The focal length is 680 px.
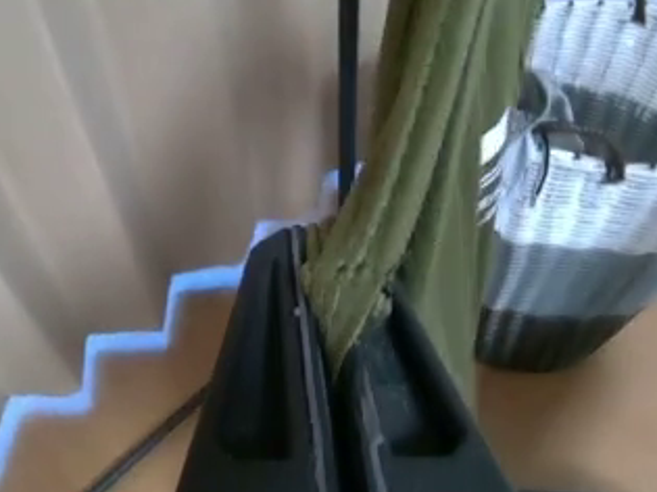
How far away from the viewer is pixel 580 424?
1.061m

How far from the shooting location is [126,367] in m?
1.125

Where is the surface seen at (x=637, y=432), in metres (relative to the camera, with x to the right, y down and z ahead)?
(0.458, 0.280, 1.057)

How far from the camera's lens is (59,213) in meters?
0.871

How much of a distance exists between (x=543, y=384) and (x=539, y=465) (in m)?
0.138

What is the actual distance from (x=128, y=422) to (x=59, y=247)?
325 millimetres

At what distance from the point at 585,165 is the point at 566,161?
2.1cm

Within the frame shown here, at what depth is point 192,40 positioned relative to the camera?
874 mm

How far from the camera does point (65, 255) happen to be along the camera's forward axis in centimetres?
93.3

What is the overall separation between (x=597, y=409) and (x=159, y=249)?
726 mm

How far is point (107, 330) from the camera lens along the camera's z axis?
1.088 metres

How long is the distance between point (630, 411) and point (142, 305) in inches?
30.50

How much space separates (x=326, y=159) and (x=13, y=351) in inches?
24.43

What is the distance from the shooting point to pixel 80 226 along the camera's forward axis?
0.900 m

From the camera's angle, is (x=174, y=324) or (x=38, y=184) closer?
(x=38, y=184)

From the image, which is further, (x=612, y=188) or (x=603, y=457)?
(x=603, y=457)

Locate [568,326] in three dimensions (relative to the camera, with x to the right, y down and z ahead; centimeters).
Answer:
(34.2, 11.6, 102.2)

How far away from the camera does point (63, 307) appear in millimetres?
994

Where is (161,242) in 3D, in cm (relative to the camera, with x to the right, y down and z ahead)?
(-27.4, -0.7, 109.1)

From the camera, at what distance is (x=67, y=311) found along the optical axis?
1012 millimetres

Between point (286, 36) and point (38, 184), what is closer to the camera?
point (38, 184)
